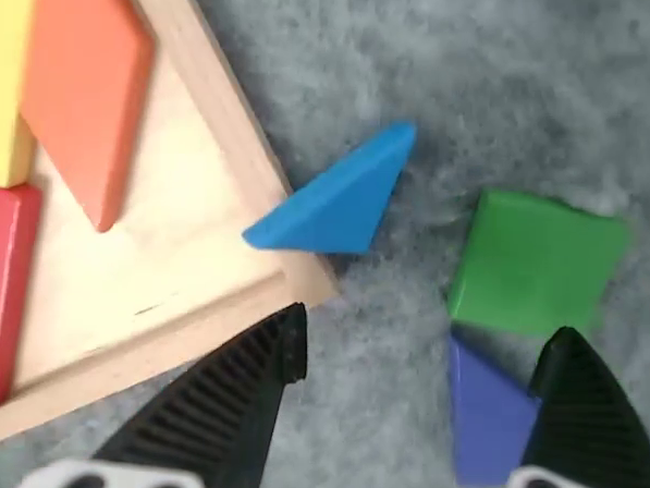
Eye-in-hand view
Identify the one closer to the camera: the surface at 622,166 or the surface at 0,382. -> the surface at 622,166
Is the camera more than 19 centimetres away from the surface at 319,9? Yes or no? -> no
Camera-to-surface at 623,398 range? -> ~9.1 centimetres
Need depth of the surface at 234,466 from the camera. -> ~8.3 centimetres
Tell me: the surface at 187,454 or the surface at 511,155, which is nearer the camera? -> the surface at 187,454
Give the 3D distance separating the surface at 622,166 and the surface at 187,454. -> ~11.7 centimetres
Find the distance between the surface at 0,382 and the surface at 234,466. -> ~10.5 centimetres
